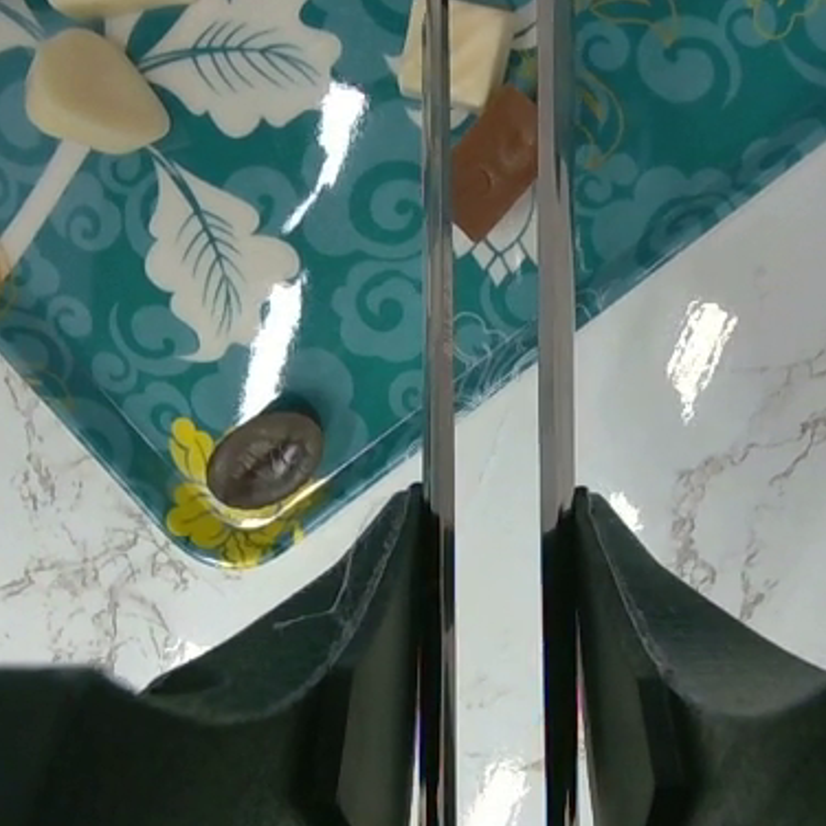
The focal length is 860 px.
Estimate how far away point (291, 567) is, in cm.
27.3
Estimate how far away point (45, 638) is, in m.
0.29
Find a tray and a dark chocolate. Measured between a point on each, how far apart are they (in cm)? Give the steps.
Tray: pixel (756, 1), depth: about 21.4 cm
Dark chocolate: pixel (497, 154), depth: about 21.5 cm
Offset across the image: about 7.6 cm
Depth offset = 21.5 - 21.4 = 0.1 cm
Distance = sqrt(offset across the image^2 + depth offset^2) = sqrt(7.6^2 + 0.1^2) = 7.6 cm
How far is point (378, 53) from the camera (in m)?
0.23
